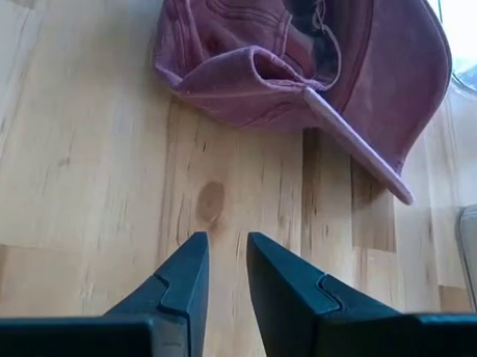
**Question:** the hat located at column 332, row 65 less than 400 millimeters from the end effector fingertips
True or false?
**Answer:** True

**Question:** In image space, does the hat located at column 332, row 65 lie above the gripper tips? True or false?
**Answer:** True

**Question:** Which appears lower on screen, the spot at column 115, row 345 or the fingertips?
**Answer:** The spot at column 115, row 345

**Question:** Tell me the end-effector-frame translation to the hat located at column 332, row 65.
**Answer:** 80 millimeters right; 54 millimeters up; 149 millimeters forward

